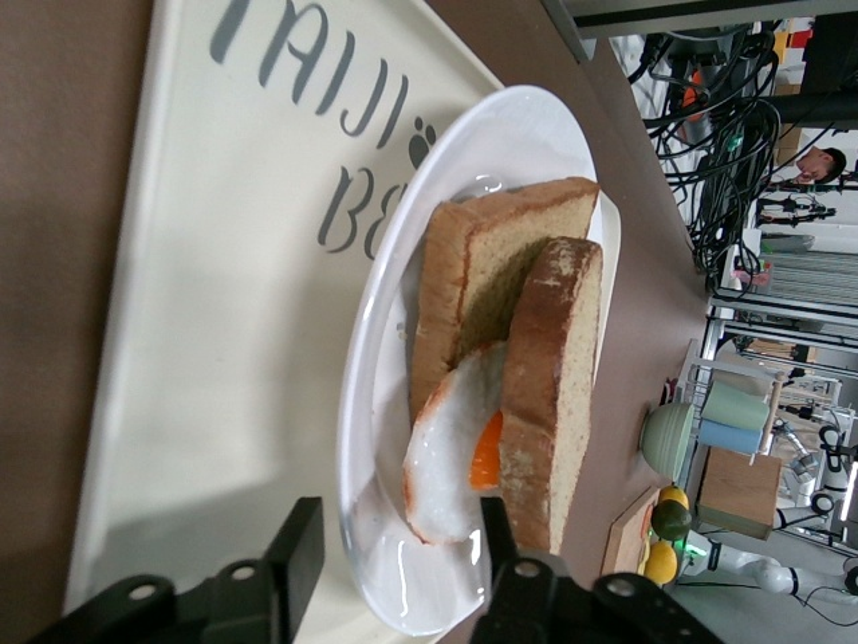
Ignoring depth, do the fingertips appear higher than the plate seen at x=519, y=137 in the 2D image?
No.
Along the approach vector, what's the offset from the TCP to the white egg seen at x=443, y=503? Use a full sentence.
Projected onto the approach axis, the distance from the fingertips to the white egg seen at x=443, y=503 comes to 3.0 cm.
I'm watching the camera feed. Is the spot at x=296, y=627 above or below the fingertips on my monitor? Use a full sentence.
In the camera image, the spot at x=296, y=627 is below the fingertips.
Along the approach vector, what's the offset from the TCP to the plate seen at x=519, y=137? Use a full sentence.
Projected onto the approach axis, the distance from the fingertips to the plate seen at x=519, y=137 comes to 5.4 cm.
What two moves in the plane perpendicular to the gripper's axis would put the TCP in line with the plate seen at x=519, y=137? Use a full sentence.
The sideways and vertical offset from the gripper's axis to the plate seen at x=519, y=137 is 4.5 cm right and 13.4 cm up.
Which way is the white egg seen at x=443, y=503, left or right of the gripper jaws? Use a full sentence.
Aligning the TCP with the white egg seen at x=443, y=503 requires a shift to the right.
